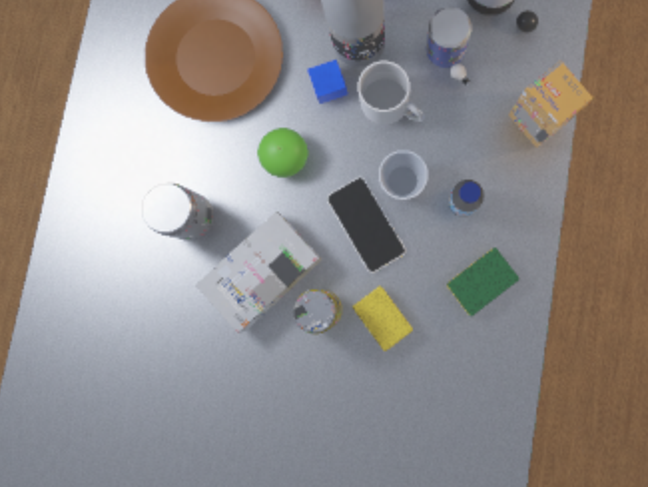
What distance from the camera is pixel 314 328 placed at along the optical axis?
120.6cm

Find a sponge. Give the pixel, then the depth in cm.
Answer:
(381, 318), 128.8 cm

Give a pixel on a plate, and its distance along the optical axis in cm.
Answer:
[214, 54], 136.6 cm

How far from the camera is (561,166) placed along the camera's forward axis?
1309 millimetres

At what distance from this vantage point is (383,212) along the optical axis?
132.4 centimetres

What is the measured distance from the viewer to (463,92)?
1330mm

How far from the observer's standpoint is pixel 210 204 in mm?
1342

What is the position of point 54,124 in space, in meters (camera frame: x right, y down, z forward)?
(-0.719, -0.323, 2.250)

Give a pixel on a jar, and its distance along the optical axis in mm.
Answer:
(318, 310), 1207 mm

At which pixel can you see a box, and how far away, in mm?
(258,272), 1279 mm

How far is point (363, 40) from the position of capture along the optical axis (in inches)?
47.51

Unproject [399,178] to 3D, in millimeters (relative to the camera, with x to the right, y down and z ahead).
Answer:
(124, -106, 1328)

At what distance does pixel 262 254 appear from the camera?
50.40 inches

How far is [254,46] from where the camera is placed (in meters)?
1.360
